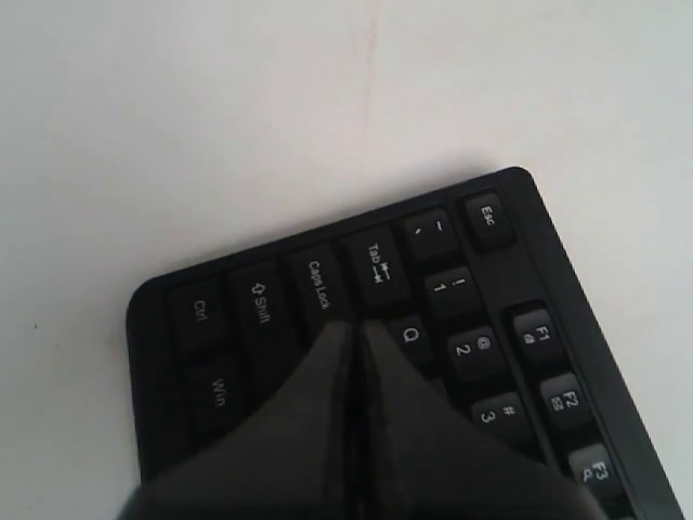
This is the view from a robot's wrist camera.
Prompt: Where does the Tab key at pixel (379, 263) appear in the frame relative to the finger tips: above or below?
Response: above

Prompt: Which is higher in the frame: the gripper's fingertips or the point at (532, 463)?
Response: the gripper's fingertips

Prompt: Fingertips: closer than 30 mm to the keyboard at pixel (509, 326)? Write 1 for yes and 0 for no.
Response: 0

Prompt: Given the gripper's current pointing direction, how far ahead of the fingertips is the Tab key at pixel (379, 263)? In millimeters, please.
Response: 52 mm

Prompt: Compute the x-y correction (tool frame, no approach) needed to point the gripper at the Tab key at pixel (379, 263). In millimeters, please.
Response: 10 mm to the right and 8 mm up

